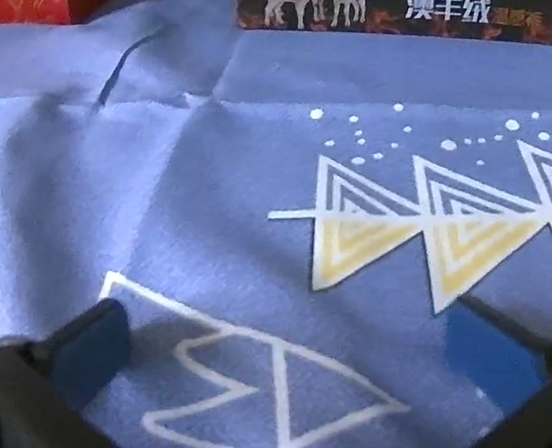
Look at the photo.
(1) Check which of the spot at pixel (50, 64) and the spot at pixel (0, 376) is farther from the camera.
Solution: the spot at pixel (50, 64)
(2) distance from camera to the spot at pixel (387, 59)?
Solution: Roughly 28.9 cm.
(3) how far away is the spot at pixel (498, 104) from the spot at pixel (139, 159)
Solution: Approximately 15.5 cm.
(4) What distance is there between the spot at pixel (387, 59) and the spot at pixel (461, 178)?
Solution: My estimate is 10.9 cm.
